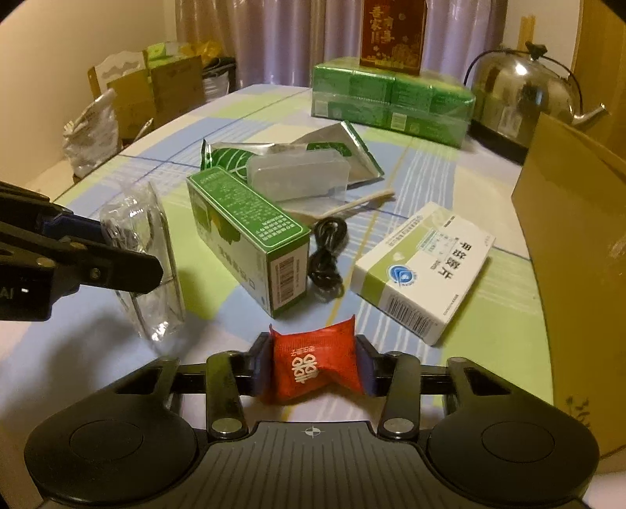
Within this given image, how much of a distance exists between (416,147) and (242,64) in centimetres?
139.6

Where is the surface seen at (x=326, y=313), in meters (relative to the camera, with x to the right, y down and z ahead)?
(0.010, 0.027, 0.187)

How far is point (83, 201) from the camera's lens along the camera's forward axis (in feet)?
0.925

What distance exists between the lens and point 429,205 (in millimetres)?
241

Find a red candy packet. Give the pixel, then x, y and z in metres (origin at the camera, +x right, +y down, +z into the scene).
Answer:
[311, 361], at (0.000, 0.040, 0.126)

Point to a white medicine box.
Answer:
[427, 266]

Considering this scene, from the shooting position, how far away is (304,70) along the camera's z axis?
1221mm

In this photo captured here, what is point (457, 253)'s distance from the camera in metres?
0.197

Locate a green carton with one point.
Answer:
(250,235)

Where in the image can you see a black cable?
[327,254]

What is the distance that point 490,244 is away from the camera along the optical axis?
207 millimetres

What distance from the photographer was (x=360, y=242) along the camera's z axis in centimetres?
23.7

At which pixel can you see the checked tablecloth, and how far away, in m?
[489, 313], 0.189 m

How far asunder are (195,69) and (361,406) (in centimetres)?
142.5

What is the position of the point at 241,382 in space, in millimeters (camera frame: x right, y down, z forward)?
(-24, 38, 94)

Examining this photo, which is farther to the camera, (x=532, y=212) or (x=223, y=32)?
(x=223, y=32)

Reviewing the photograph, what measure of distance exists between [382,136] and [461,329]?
13.17 inches

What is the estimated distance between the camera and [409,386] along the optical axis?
76 millimetres

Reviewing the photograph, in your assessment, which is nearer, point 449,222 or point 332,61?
point 449,222

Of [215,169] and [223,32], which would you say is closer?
[215,169]

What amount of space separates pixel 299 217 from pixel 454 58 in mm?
1356

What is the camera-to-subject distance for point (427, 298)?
16.8 cm
